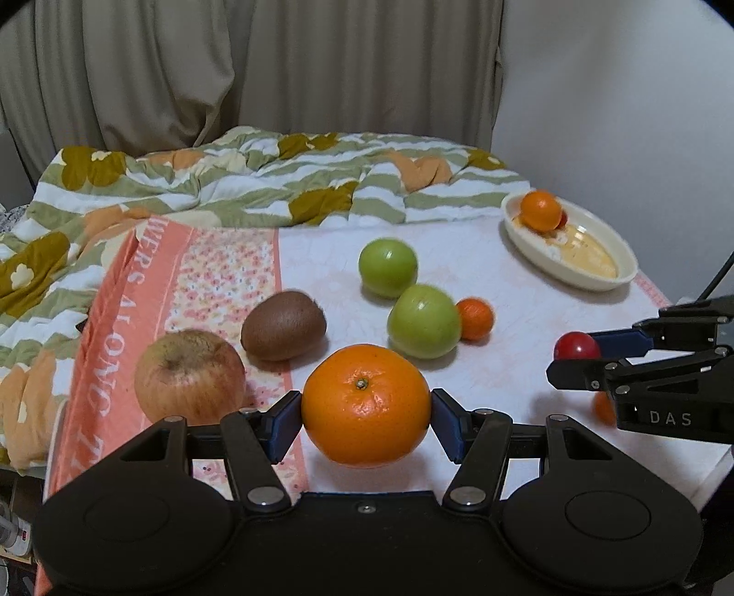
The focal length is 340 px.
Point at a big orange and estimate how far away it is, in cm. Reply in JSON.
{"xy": [366, 405], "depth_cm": 12.8}
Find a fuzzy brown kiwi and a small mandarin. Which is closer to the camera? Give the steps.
Fuzzy brown kiwi: at (283, 324), depth: about 23.5 cm
Small mandarin: at (475, 317), depth: about 26.3 cm
Comparison: 23.5 < 26.3
Closer: fuzzy brown kiwi
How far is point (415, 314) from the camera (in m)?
0.23
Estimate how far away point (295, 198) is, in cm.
79.4
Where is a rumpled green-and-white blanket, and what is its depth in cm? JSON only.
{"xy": [257, 184], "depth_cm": 80.0}
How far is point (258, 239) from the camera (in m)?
0.37
